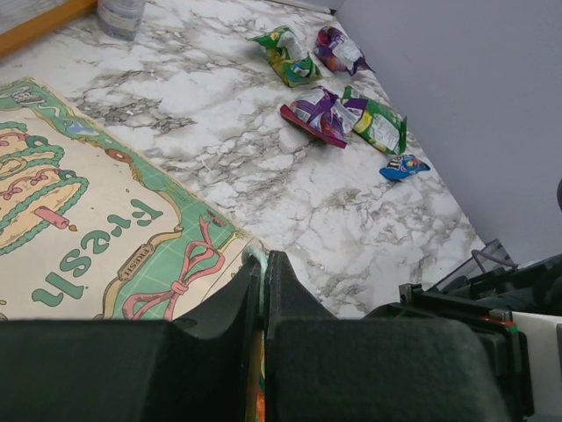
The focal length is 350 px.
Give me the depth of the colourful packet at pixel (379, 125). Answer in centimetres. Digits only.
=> 70.9
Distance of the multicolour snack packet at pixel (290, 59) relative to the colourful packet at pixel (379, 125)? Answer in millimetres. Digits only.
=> 228
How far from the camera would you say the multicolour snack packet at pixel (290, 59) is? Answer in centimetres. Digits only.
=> 61.8
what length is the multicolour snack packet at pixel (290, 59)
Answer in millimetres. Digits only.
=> 112
